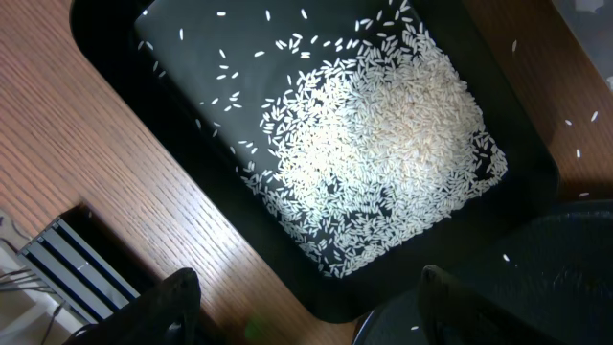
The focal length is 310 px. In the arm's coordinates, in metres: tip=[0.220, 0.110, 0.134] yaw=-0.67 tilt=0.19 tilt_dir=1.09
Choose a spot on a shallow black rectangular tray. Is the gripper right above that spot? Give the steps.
Shallow black rectangular tray: at (337, 300)
Spot straight below the gripper: (313, 167)
Error right in the image ≈ 0.021 m
Error up in the image ≈ -0.103 m
Image right, in the arm's axes = (cos(yaw), sin(yaw)) = (cos(-0.67), sin(-0.67)) = (0.784, -0.621)
Image up, in the arm's axes = (-sin(yaw), cos(yaw)) = (0.621, 0.784)
Move = error right · image right + error up · image up = 0.021 · (0.784, -0.621) + (-0.103) · (0.621, 0.784) = (-0.047, -0.094) m
Target = tip + move = (0.220, 0.110) + (-0.047, -0.094) = (0.173, 0.016) m
Length of the move = √((-0.047)² + (-0.094)²) = 0.105 m
Lined up (within 0.02 m)? 0.105 ≥ 0.02, so no
